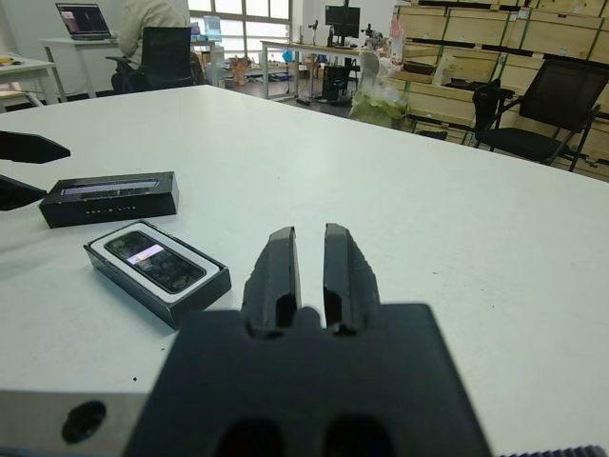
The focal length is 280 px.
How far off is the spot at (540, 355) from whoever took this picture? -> ~186 mm
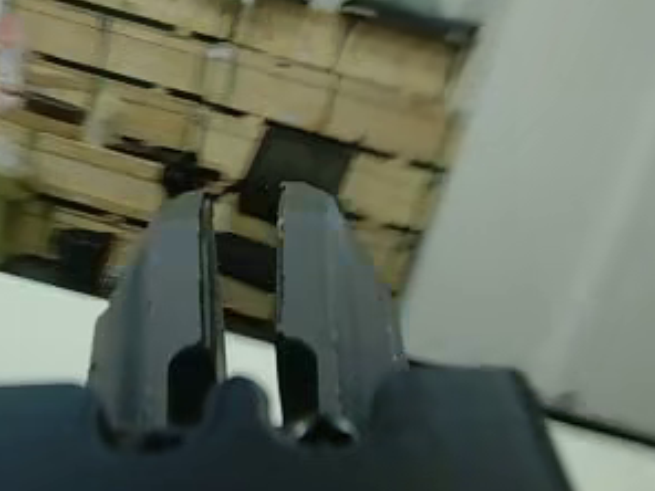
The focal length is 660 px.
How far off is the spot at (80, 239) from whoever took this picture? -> ~2409 mm
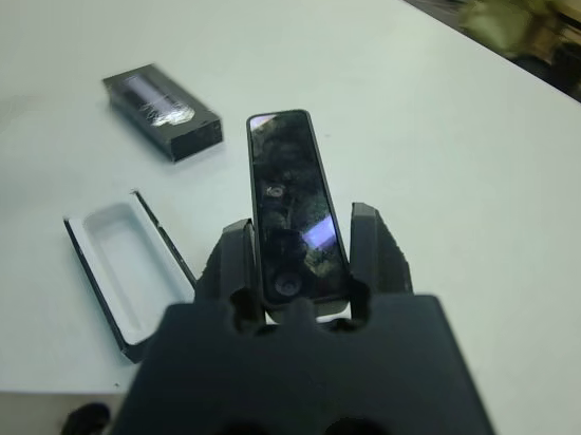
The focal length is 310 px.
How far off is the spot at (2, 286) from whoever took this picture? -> ~202 mm
